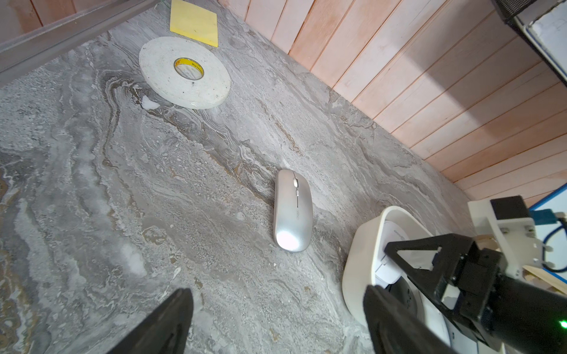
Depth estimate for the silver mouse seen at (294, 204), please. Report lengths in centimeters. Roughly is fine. about 26 centimeters
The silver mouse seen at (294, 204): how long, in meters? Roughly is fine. about 0.10 meters
